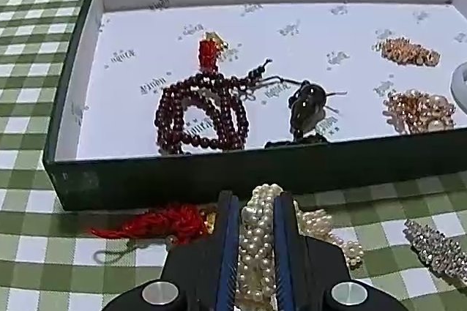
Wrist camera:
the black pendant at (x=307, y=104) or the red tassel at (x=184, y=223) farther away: The black pendant
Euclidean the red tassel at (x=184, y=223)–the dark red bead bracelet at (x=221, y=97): 87 mm
